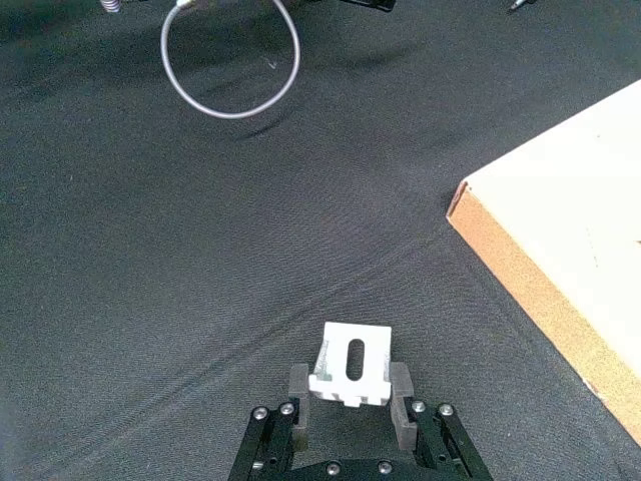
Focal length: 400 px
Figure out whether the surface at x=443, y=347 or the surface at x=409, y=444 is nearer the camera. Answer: The surface at x=409, y=444.
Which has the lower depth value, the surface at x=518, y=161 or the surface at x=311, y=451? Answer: The surface at x=311, y=451.
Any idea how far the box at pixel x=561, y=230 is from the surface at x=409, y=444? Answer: 17.2 centimetres.
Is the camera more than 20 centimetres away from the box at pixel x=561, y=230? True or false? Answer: True.
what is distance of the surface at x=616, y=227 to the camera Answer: 23.7 centimetres.
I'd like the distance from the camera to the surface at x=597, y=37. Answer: 31.5 centimetres.
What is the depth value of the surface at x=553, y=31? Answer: 31.9 centimetres.
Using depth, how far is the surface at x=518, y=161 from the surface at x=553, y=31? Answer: 17.8 centimetres.
